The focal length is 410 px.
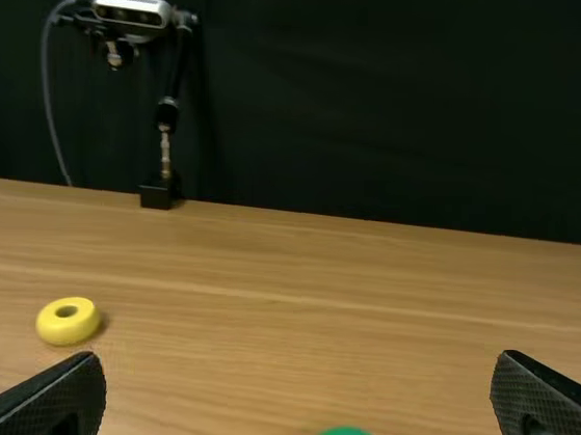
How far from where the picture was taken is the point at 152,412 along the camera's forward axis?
28.5 centimetres

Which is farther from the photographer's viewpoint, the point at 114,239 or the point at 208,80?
the point at 208,80

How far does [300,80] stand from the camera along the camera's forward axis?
0.656 m

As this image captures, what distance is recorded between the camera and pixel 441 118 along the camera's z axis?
0.643 meters

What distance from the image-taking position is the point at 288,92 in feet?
2.189

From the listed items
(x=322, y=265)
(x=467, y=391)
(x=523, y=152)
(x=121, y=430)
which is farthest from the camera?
(x=523, y=152)

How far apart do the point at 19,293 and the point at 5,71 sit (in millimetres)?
524

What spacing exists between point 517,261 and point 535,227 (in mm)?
177

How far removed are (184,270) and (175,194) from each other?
0.676 ft

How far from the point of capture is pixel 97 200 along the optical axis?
2.000 ft

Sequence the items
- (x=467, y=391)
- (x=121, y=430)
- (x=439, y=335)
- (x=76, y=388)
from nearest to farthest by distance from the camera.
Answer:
(x=76, y=388) → (x=121, y=430) → (x=467, y=391) → (x=439, y=335)

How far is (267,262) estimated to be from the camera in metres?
0.490

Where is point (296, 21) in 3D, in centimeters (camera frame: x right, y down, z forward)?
(1.0, -30.3, 62.6)

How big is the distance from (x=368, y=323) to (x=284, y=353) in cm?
9.8

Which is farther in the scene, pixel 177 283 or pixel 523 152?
pixel 523 152

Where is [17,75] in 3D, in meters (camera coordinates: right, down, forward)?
(-0.485, -0.253, 0.719)

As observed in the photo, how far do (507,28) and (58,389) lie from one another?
2.278ft

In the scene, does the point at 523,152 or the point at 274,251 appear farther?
the point at 523,152

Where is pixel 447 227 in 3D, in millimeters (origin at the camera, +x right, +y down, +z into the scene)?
(276, 18, 707)

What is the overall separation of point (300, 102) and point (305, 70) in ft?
0.165

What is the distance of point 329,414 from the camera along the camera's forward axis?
0.972ft

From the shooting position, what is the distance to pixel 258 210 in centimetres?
62.8

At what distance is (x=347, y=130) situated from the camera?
0.673m
